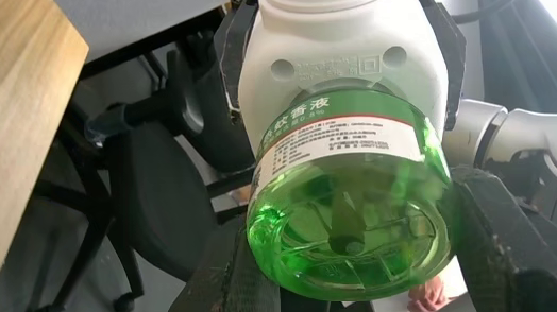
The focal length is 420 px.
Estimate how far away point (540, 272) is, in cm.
6.4
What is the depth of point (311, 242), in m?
0.09
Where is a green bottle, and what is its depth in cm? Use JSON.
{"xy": [350, 211], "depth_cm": 8.4}
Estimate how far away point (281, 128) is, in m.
0.09
